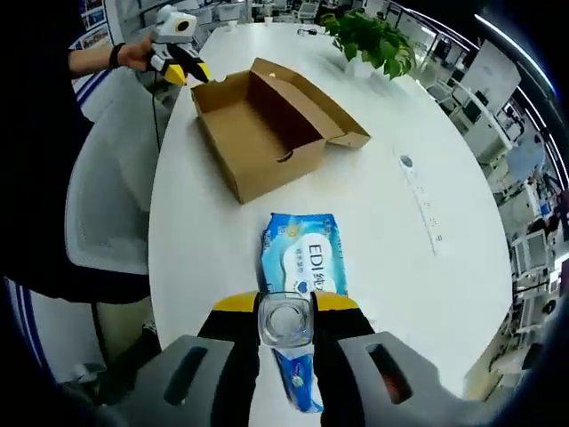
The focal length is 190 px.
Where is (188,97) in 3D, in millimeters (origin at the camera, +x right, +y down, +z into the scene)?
(-297, -345, 439)

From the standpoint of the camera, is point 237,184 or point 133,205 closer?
point 237,184

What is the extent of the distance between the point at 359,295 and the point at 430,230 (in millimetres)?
234

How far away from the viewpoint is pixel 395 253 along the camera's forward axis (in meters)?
0.304

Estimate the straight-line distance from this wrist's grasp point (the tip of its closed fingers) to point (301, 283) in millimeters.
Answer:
114

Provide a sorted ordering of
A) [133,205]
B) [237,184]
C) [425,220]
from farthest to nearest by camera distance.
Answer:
1. [425,220]
2. [133,205]
3. [237,184]

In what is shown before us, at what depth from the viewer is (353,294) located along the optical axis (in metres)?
0.273

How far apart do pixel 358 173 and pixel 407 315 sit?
12.06 inches

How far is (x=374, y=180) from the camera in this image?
0.363 m

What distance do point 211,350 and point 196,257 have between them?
0.255 metres

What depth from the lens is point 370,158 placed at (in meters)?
0.386

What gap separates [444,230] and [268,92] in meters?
0.524

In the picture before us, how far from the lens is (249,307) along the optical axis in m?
0.084

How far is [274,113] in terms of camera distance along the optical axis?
0.380 m

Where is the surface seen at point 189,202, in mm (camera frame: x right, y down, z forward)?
(-175, -15, 311)

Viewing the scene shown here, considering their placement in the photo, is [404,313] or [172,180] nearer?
[404,313]

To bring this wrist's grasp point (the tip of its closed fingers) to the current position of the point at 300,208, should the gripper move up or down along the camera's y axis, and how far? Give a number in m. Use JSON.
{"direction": "up", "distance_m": 0.059}

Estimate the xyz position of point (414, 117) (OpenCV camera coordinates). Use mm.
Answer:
(472, -338, 501)

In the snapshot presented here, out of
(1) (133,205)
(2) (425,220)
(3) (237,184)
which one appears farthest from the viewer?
(2) (425,220)

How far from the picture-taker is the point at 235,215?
0.309 metres

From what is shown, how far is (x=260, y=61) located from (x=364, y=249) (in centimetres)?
48.1

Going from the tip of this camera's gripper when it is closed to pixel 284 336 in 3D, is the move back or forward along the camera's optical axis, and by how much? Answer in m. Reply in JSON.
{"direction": "back", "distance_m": 0.049}

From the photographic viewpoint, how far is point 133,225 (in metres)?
0.272

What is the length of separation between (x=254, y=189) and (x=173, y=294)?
0.223 m

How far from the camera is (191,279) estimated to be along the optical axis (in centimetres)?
26.0

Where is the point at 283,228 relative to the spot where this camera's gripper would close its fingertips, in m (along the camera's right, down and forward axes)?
(-0.014, -0.031, 0.131)

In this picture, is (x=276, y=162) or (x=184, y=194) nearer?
(x=276, y=162)
